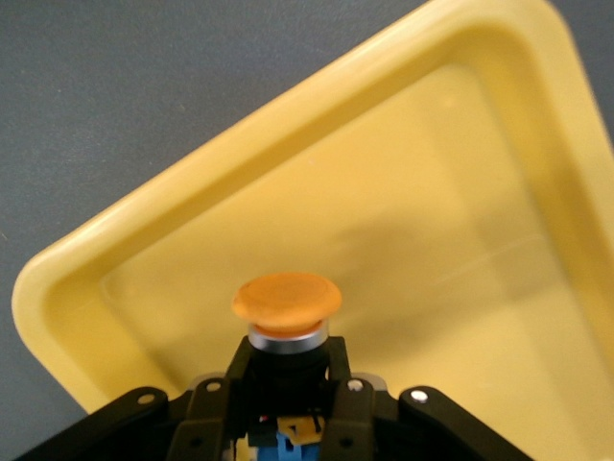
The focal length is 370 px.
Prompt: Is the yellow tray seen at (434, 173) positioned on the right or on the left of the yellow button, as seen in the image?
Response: right

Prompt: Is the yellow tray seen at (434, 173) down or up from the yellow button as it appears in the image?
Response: up

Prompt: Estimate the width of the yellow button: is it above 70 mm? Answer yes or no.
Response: no

